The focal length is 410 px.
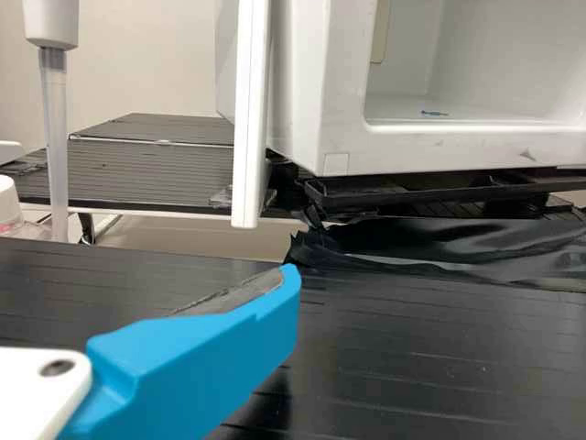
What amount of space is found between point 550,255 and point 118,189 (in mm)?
361

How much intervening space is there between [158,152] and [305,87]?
284mm

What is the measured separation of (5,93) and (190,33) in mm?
445

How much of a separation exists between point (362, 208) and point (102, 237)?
20.6cm

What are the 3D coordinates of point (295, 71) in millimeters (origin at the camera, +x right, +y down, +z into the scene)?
(2, -99, 278)

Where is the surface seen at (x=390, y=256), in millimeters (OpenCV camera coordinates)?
(69, 26, 290)

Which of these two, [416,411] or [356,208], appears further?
[356,208]

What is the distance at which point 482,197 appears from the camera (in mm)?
322

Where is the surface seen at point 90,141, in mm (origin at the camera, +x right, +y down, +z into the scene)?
(-261, -101, 536)

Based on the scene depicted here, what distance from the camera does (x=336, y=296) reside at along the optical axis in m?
0.231

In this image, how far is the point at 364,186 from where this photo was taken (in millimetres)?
301

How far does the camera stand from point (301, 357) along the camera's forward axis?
184 mm

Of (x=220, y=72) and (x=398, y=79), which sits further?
(x=398, y=79)

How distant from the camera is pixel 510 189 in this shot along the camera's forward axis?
329 millimetres

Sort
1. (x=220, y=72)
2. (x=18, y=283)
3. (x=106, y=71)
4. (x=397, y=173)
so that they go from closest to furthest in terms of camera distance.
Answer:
(x=18, y=283)
(x=397, y=173)
(x=220, y=72)
(x=106, y=71)

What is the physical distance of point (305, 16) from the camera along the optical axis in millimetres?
263

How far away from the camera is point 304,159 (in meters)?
0.285

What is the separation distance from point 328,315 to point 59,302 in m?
0.133

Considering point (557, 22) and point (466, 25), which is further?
point (466, 25)

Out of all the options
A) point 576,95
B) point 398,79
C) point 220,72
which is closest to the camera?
point 576,95

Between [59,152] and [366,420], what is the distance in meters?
0.263

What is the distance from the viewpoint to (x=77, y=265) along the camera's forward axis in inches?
9.29

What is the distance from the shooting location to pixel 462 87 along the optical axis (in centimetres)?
53.9
